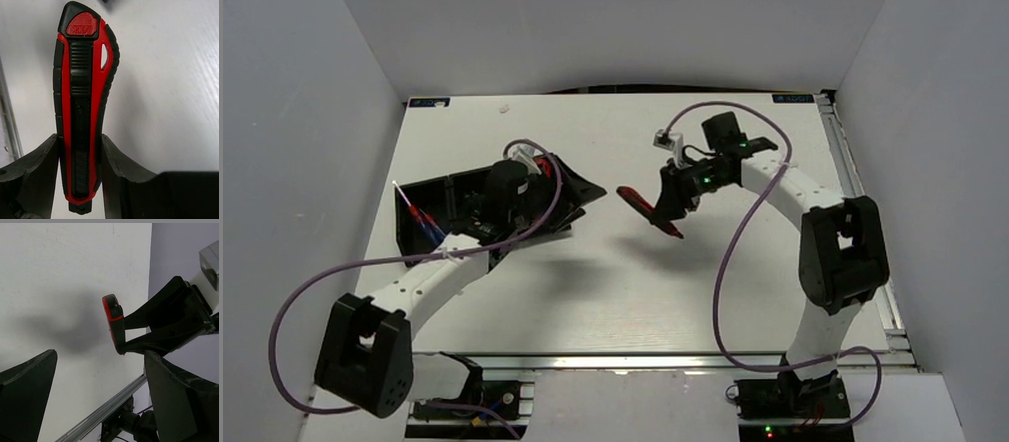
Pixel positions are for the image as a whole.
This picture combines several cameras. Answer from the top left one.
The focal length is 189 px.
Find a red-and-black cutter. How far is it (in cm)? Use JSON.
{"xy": [81, 96], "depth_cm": 12.1}
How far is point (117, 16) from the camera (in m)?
0.266
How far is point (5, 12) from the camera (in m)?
0.415
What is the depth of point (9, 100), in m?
0.400
